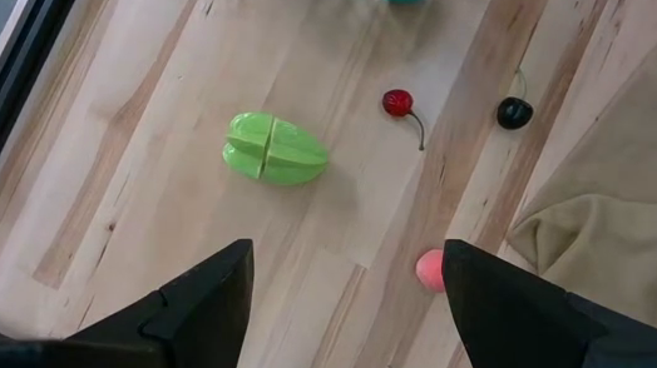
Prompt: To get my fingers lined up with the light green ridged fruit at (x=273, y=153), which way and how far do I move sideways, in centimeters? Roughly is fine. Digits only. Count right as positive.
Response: -4

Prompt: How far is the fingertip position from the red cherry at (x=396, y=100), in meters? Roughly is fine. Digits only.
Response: 0.23

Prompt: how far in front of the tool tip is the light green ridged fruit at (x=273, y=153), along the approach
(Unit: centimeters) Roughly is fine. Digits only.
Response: 18

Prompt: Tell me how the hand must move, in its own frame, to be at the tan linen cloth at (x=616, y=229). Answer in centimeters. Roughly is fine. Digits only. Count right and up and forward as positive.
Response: 22, -8, 18

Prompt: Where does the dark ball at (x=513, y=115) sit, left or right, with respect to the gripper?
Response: right

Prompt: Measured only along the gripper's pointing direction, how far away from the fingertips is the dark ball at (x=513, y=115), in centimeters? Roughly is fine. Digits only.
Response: 22

